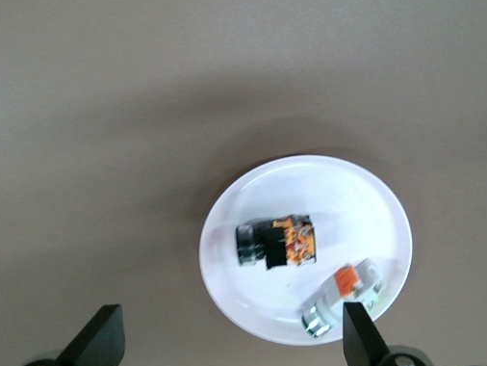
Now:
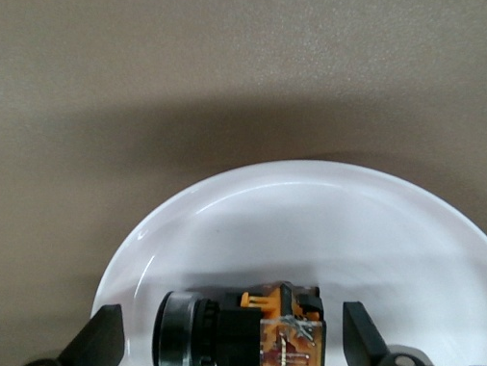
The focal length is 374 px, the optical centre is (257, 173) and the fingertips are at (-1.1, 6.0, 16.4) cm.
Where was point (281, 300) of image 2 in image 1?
[292, 221]
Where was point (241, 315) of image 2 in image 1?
[274, 230]
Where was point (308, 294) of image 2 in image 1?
[304, 217]
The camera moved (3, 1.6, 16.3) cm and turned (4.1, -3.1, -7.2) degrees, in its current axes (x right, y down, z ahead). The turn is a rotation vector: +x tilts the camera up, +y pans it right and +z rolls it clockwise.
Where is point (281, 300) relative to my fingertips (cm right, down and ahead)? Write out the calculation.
Match in image 1: (292, 221)
Lens distortion: small
Corrected for the turn = (292, 221) rotated by (-4.1, 3.1, 7.2) degrees = (305, 254)
Parallax in y = 254 − 300 = -46 px
Pixels from centre = 254 − 173 = 81 px
Depth = (focal length × move down − pixels from centre × move ahead) / parallax = (374 × 1.6 − 81 × 16.3) / (-46) = (598.4 − 1320.3) / (-46) = -721.9 / (-46) = 15.7 cm
Right of the camera = (x − centre x) × depth / focal length = (281 − 257) × 15.7 / 374 = 1.0 cm
Down from the camera = (y − centre y) × depth / focal length = (300 − 173) × 15.7 / 374 = 5.3 cm
Offset = (right, down, depth) − fingertips = (1.0, 5.3, 15.7) − (-1.1, 6.0, 16.4) = (2.1, -0.7, -0.7) cm
Would closing now pinch that exact spot? maybe
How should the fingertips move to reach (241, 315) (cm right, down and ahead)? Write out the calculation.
Match in image 1: (274, 230)
Lens distortion: small
Corrected for the turn = (274, 230) rotated by (-4.1, 3.1, 7.2) degrees = (286, 261)
Parallax in y = 261 − 315 = -54 px
Pixels from centre = 261 − 173 = 88 px
Depth = (focal length × move down − pixels from centre × move ahead) / parallax = (374 × 1.6 − 88 × 16.3) / (-54) = (598.4 − 1434.4) / (-54) = -836 / (-54) = 15.5 cm
Right of the camera = (x − centre x) × depth / focal length = (241 − 257) × 15.5 / 374 = -0.7 cm
Down from the camera = (y − centre y) × depth / focal length = (315 − 173) × 15.5 / 374 = 5.9 cm
Offset = (right, down, depth) − fingertips = (-0.7, 5.9, 15.5) − (-1.1, 6.0, 16.4) = (0.4, -0.1, -0.9) cm
Would closing now pinch that exact spot? yes
